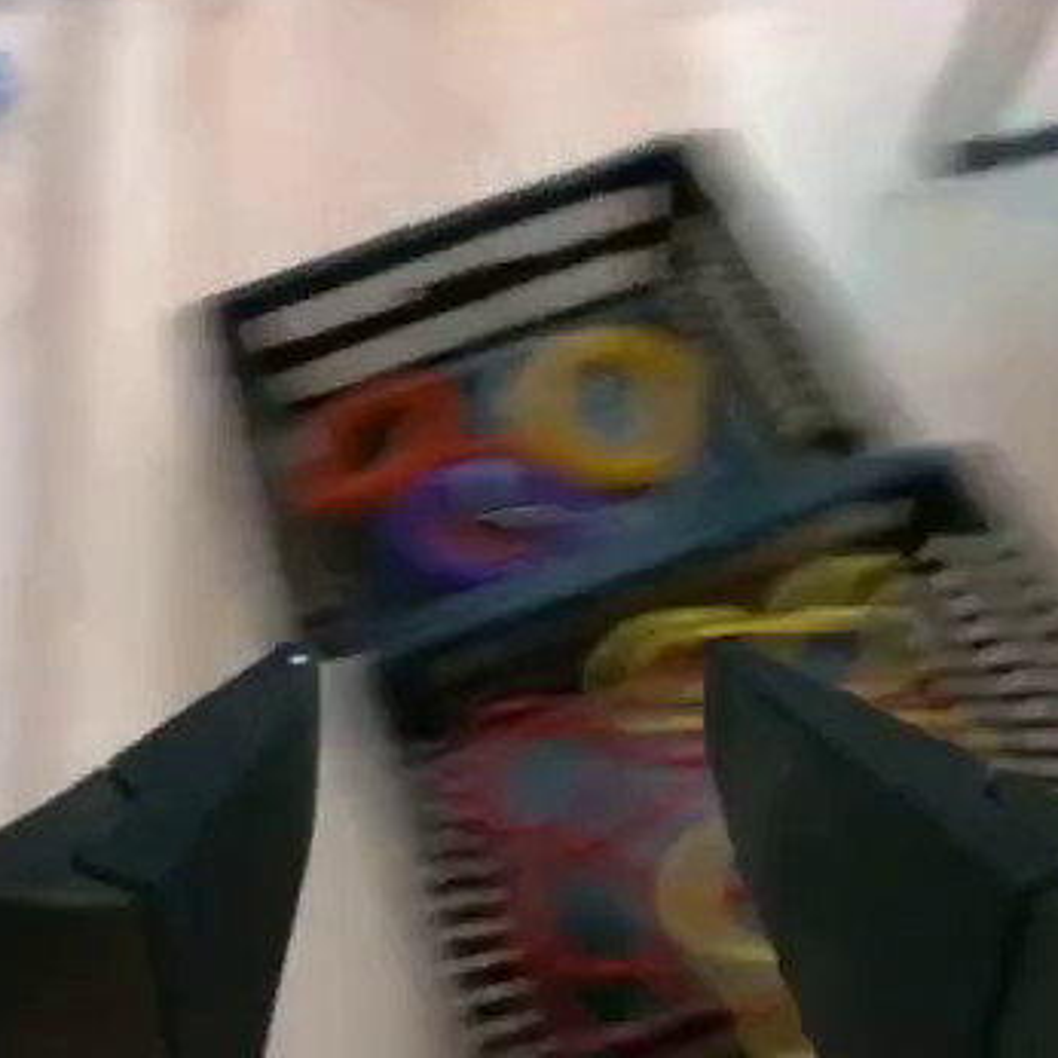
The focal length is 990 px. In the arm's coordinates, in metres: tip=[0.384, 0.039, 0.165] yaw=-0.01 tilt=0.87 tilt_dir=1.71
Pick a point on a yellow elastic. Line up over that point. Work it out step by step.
Yellow elastic: at (616, 463)
Where the gripper would land: (564, 885)
Offset right in the picture ≈ 0.023 m
Offset up in the picture ≈ 0.113 m
Picture right, in the arm's axes = (cos(yaw), sin(yaw)) = (cos(-0.01), sin(-0.01)) = (1.000, -0.010)
Picture up, in the arm's axes = (-sin(yaw), cos(yaw)) = (0.010, 1.000)
Move = offset right × picture right + offset up × picture up = 0.023 × (1.000, -0.010) + 0.113 × (0.010, 1.000) = (0.024, 0.113) m
Target = tip + move = (0.384, 0.039) + (0.024, 0.113) = (0.408, 0.152) m
Distance to move = √(0.024² + 0.113²) = 0.116 m
Lined up to begin with (within 0.02 m)? 0.116 ≥ 0.02, so no
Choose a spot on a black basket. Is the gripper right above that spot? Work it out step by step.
Black basket: at (597, 246)
Where the gripper would land: (564, 885)
Offset right in the picture ≈ 0.023 m
Offset up in the picture ≈ 0.175 m
Picture right, in the arm's axes = (cos(yaw), sin(yaw)) = (cos(-0.01), sin(-0.01)) = (1.000, -0.010)
Picture up, in the arm's axes = (-sin(yaw), cos(yaw)) = (0.010, 1.000)
Move = offset right × picture right + offset up × picture up = 0.023 × (1.000, -0.010) + 0.175 × (0.010, 1.000) = (0.025, 0.175) m
Target = tip + move = (0.384, 0.039) + (0.025, 0.175) = (0.409, 0.214) m
Distance to move = √(0.025² + 0.175²) = 0.177 m
Lined up (within 0.02 m)? 0.177 ≥ 0.02, so no
